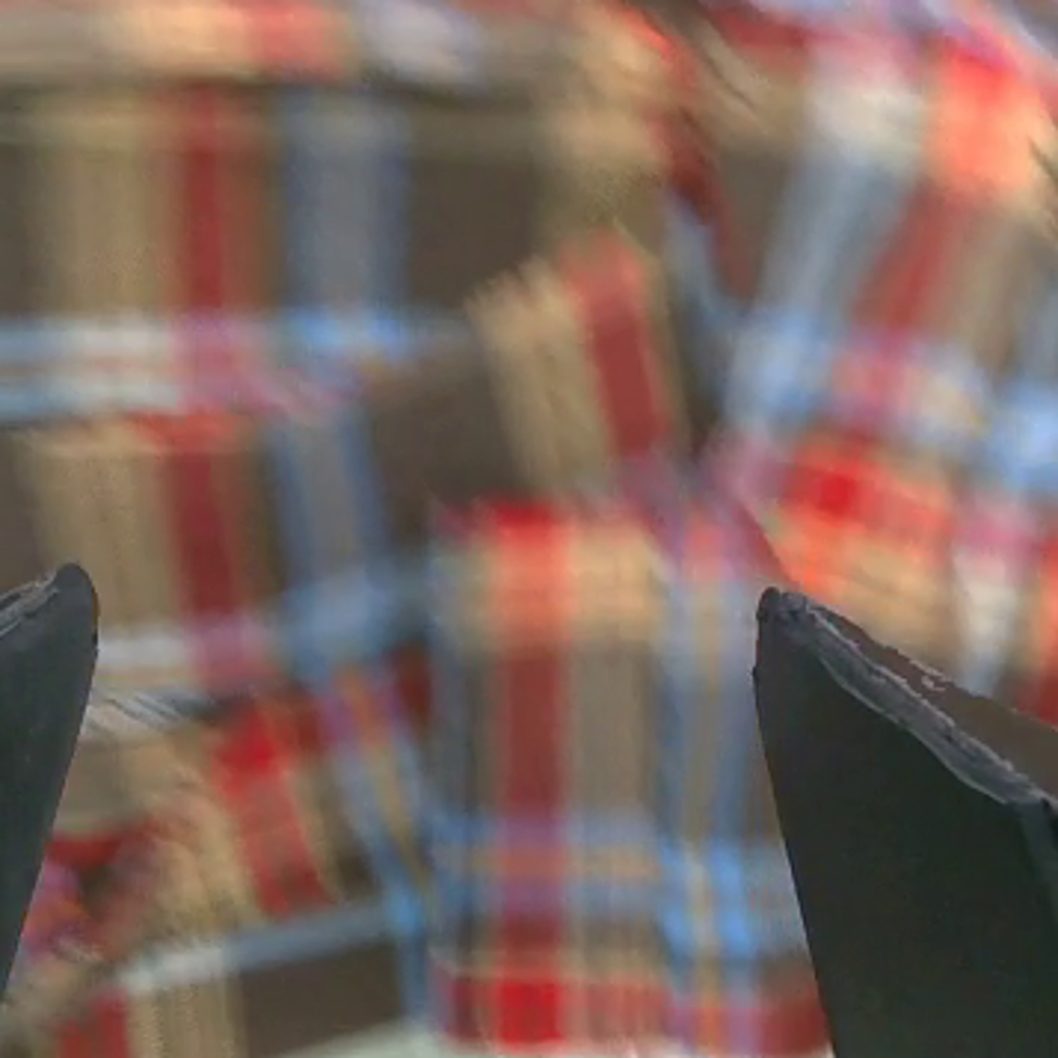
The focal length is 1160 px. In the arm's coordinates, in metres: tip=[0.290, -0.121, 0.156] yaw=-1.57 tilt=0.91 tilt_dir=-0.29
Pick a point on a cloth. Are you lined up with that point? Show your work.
Cloth: pixel (185, 173)
Going straight down, the gripper lands at: (260, 533)
Offset right in the picture ≈ -0.016 m
Offset up in the picture ≈ 0.084 m
Picture right, in the arm's axes = (cos(yaw), sin(yaw)) = (cos(-1.57), sin(-1.57)) = (0.001, -1.000)
Picture up, in the arm's axes = (-sin(yaw), cos(yaw)) = (1.000, 0.001)
Move = offset right × picture right + offset up × picture up = -0.016 × (0.001, -1.000) + 0.084 × (1.000, 0.001) = (0.084, 0.016) m
Goal = tip + move = (0.290, -0.121) + (0.084, 0.016) = (0.374, -0.105) m
Length of the move = √(0.084² + 0.016²) = 0.086 m
Lined up (within 0.02 m)? 0.086 ≥ 0.02, so no
